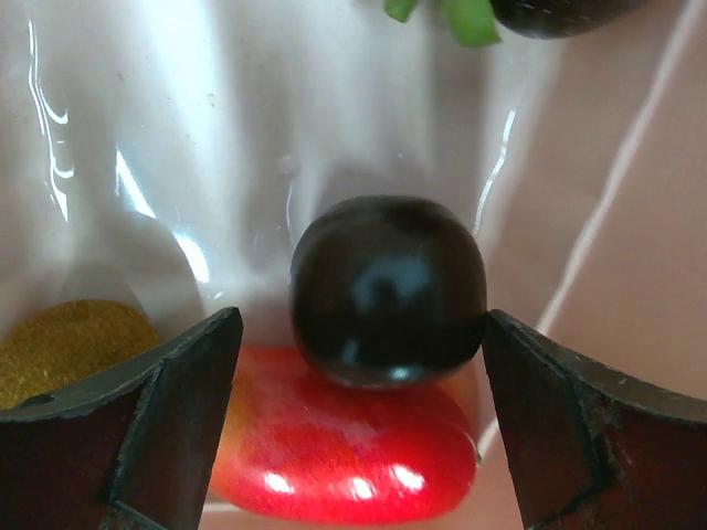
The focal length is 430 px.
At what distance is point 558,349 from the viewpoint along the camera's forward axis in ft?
0.345

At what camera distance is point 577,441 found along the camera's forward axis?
0.274ft

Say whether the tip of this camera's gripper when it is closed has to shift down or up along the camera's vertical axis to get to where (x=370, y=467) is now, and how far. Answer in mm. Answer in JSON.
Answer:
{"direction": "down", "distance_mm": 46}

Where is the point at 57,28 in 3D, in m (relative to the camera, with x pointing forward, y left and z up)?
(0.116, 0.082, 0.064)

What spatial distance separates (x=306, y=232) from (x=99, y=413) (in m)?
0.078

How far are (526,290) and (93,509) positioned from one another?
0.173 m

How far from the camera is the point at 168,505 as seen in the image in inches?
3.75

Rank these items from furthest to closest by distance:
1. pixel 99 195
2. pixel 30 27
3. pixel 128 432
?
pixel 99 195 > pixel 30 27 > pixel 128 432

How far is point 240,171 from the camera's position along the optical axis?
145mm

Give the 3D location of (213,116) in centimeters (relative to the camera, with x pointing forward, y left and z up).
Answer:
(13.5, 4.6, 4.7)

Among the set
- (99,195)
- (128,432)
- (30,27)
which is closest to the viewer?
(128,432)

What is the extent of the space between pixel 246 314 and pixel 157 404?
0.084 m

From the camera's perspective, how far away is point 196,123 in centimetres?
13.5

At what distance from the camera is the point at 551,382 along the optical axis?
0.309 ft

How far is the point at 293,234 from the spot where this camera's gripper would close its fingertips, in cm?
4.1

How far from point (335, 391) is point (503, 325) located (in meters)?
0.059

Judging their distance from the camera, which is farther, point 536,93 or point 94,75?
point 536,93

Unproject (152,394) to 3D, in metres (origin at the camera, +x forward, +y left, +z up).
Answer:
(0.088, 0.042, -0.027)

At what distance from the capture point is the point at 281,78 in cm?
13.3

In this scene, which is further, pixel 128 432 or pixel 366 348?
pixel 366 348

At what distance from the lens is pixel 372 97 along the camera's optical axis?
5.54 inches

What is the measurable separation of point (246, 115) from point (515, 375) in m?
0.112

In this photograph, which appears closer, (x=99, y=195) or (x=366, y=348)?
(x=366, y=348)

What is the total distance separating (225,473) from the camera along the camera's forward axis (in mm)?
142

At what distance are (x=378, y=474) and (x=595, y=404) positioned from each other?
0.083 meters

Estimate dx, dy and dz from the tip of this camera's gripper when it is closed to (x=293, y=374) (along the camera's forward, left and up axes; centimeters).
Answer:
(0.1, 2.4, -1.9)

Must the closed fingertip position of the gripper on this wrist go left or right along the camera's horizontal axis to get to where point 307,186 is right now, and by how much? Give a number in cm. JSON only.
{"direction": "left", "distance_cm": 1.9}
